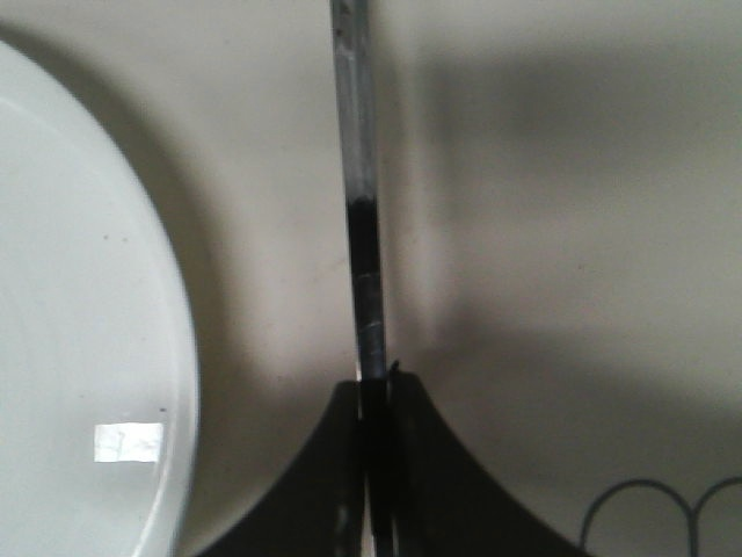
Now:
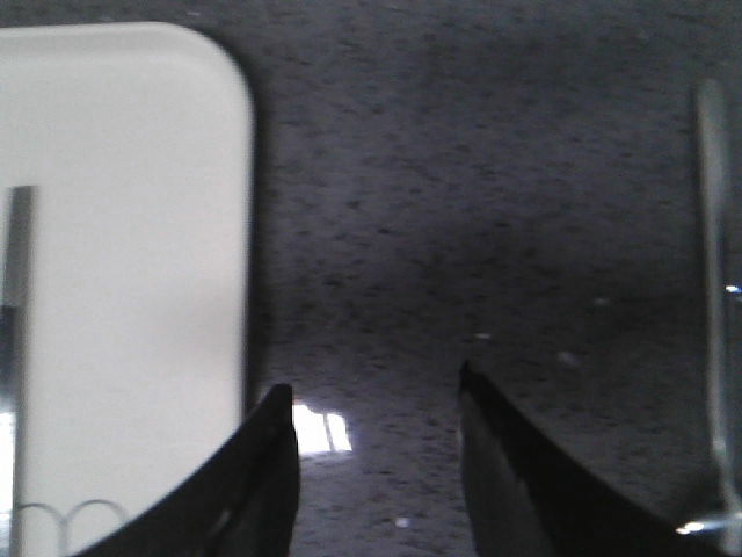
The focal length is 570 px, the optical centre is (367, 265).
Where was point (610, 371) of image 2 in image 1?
out of view
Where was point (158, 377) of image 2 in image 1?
out of view
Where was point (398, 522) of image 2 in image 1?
out of view
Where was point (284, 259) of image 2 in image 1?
out of view
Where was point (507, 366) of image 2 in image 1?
out of view
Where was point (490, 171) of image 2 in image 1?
out of view
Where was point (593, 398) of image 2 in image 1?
out of view
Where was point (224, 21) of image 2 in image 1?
out of view
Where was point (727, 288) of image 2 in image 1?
out of view
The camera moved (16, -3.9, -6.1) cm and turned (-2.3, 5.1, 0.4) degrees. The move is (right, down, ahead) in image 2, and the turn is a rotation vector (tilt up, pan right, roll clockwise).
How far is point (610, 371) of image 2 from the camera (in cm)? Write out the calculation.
Same point in image 1: out of view, so can't triangulate
Depth: about 19.7 cm
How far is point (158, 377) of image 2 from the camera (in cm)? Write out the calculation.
Same point in image 1: out of view, so can't triangulate
Depth: about 19.7 cm
